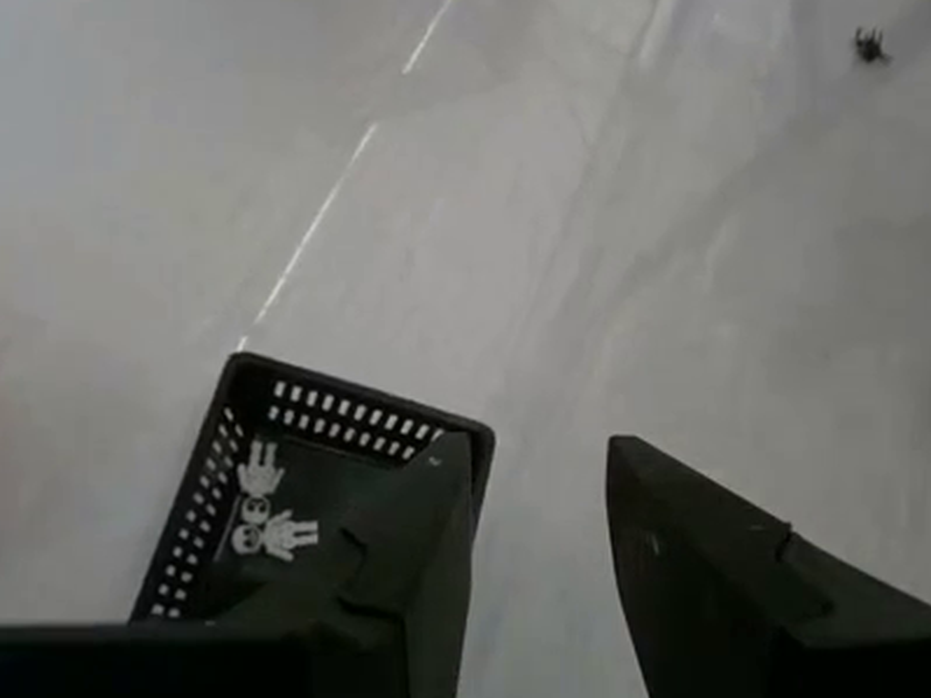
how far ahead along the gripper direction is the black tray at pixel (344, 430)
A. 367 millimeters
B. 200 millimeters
B
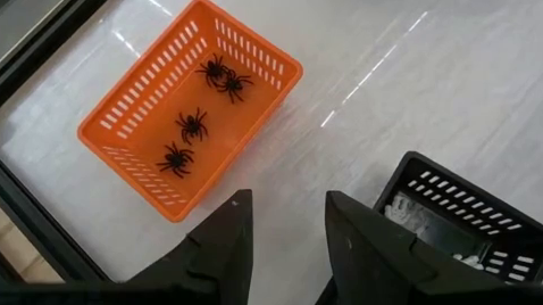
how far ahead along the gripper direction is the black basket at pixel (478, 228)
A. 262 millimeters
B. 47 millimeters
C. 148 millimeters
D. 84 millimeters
C
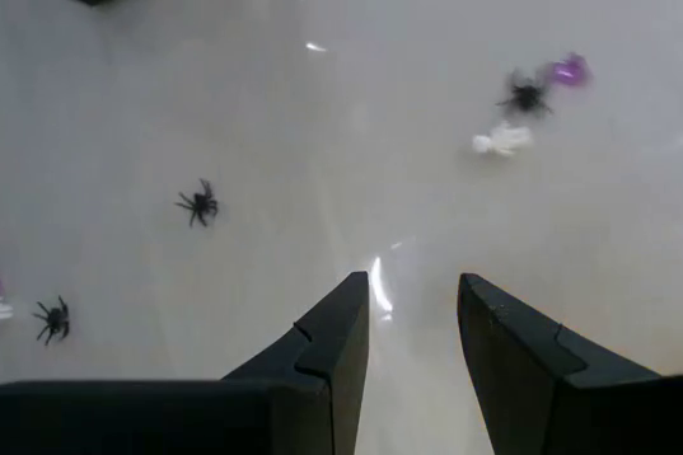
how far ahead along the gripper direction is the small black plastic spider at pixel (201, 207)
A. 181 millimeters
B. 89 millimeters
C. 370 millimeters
A
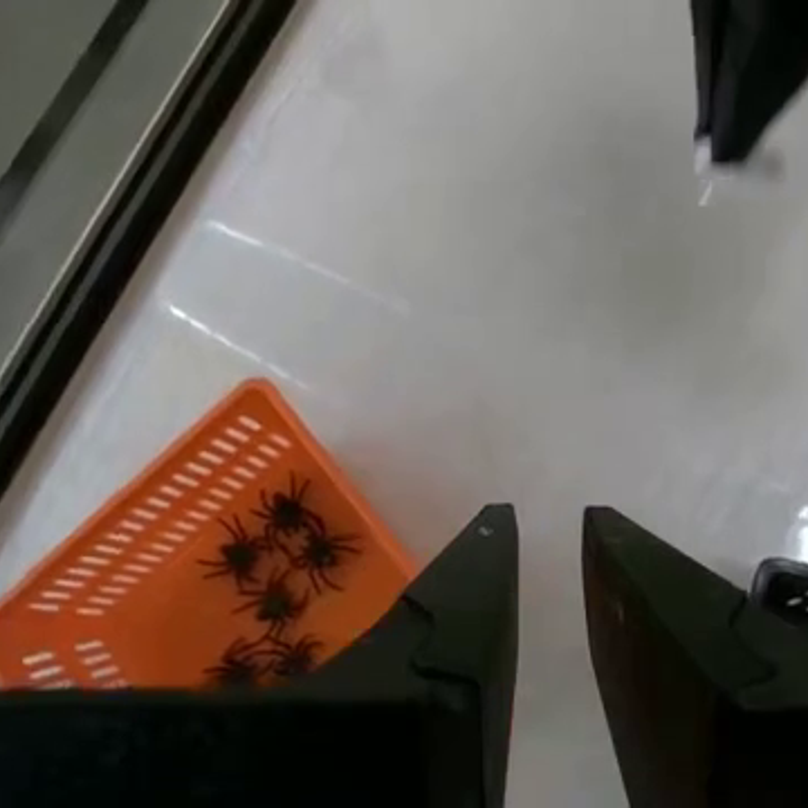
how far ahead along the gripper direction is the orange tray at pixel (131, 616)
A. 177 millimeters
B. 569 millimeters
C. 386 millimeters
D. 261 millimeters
A
